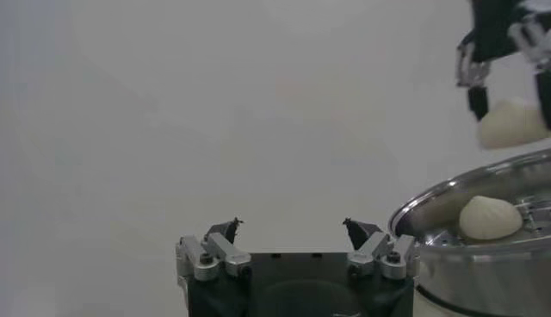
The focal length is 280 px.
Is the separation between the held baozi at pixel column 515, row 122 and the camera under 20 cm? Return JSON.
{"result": false}
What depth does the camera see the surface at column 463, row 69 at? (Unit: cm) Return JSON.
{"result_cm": 35.4}
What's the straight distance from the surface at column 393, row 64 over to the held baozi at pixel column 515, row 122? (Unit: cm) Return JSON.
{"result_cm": 37.1}
